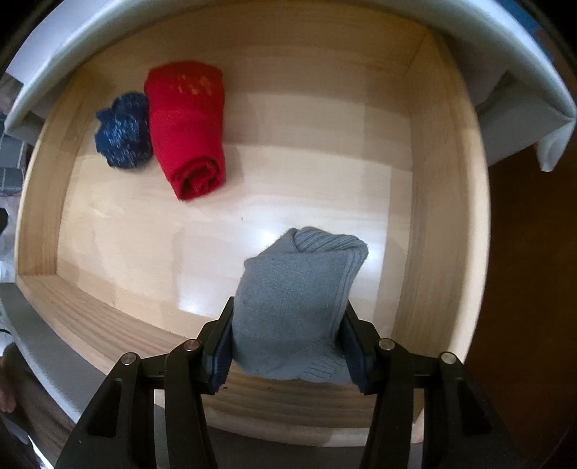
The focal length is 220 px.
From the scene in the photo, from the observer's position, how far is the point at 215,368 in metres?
0.065

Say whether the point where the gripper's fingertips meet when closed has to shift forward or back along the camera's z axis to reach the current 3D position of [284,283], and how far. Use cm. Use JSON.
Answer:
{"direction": "back", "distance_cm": 4.1}

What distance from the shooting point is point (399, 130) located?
14.6 cm

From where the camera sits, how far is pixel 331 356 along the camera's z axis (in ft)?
0.290

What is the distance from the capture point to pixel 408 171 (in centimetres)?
14.5

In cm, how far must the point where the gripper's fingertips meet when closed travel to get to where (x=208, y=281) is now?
6.1

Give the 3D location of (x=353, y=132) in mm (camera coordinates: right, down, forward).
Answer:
(50, -84, 147)

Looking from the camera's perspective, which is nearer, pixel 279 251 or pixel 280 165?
pixel 279 251

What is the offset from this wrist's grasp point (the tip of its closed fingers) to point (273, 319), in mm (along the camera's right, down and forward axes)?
(-7, -6, -42)

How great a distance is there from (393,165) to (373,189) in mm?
28

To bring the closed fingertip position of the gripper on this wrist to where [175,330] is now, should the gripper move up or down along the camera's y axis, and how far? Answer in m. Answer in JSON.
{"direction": "down", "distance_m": 0.032}

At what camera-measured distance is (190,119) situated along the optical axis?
120mm

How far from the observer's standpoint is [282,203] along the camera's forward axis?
147mm

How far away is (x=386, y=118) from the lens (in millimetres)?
146

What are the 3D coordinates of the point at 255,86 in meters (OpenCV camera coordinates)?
(-0.026, -0.133, 0.152)

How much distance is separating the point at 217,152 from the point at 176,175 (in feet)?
0.099

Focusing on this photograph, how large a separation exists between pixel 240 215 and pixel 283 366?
3.95 inches

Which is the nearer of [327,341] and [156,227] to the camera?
[327,341]

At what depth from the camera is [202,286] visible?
0.149 meters

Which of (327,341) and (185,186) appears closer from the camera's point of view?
(327,341)

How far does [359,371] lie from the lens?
2.68 inches

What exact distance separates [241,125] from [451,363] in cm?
19.0

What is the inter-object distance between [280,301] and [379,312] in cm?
9.3

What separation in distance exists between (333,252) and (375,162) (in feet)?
0.312

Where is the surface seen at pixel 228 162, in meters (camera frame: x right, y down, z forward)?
(-0.043, -0.059, 0.152)
